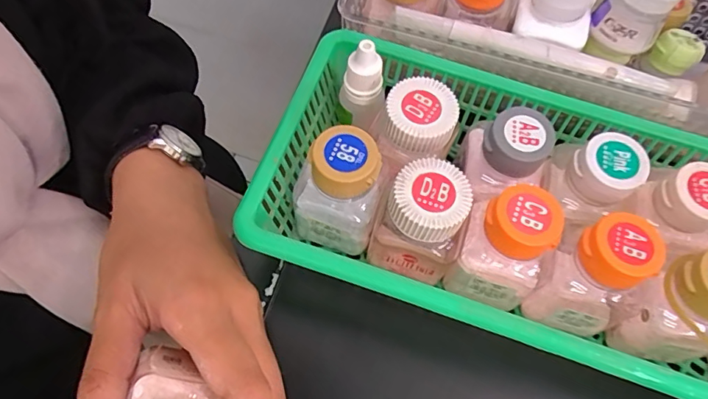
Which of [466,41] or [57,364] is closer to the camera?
[466,41]

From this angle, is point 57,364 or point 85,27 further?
point 57,364

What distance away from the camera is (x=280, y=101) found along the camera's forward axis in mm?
827

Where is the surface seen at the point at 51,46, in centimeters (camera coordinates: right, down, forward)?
(-17.6, -8.9, 28.4)

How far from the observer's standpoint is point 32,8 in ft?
0.89

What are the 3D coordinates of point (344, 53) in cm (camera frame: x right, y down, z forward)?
(-0.5, -8.1, 27.1)

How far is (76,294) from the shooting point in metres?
0.31

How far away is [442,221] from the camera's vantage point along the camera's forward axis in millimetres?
205

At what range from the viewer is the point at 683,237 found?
23.1cm

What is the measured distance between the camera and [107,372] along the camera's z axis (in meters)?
0.18

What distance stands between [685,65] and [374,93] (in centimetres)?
19.0

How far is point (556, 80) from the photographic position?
0.838ft

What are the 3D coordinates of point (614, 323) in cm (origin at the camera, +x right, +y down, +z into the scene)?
(12.5, 5.9, 23.4)

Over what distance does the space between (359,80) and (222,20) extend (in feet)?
1.71

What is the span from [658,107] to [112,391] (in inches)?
11.33

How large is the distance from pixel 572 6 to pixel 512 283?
0.15 metres

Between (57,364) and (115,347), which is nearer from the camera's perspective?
(115,347)

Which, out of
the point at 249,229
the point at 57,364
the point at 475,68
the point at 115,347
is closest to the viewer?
the point at 115,347

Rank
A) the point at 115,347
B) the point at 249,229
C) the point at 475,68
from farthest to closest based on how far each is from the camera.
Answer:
the point at 475,68 > the point at 249,229 > the point at 115,347

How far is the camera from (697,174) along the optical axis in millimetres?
219

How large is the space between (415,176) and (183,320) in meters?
0.11

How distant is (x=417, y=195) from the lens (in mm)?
210

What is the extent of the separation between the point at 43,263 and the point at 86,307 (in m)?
0.04
